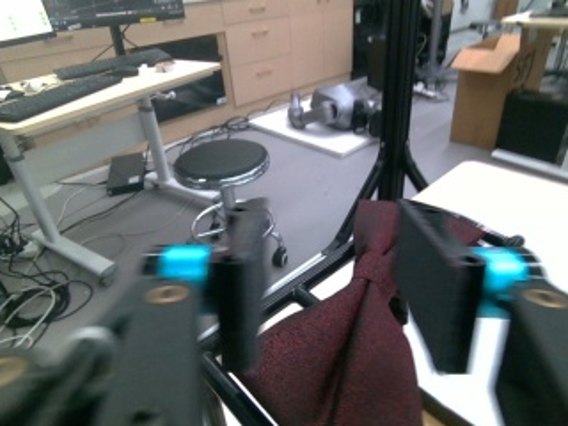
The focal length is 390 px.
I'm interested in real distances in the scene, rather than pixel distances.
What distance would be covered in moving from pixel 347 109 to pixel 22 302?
6.179 ft

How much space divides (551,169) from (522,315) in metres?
2.19

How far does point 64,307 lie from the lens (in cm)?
135.2

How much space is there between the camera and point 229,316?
88 mm

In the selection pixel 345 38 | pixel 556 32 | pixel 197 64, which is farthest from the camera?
pixel 345 38

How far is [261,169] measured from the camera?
4.084ft

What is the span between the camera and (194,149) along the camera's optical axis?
1.35 metres

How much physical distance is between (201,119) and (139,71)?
1224mm

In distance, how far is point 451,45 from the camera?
353.3 cm

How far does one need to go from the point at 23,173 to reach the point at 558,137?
7.535ft

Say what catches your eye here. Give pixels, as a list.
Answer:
- dark red tie (345, 347)

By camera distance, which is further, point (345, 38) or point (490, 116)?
point (345, 38)

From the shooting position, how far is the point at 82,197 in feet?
6.69

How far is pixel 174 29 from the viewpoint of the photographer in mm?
2318

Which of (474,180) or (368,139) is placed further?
(368,139)

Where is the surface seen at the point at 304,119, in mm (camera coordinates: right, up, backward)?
(134, 604, -2497)

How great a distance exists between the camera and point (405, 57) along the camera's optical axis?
1242 mm

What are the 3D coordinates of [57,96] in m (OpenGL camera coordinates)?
(-0.678, 0.349, -1.168)
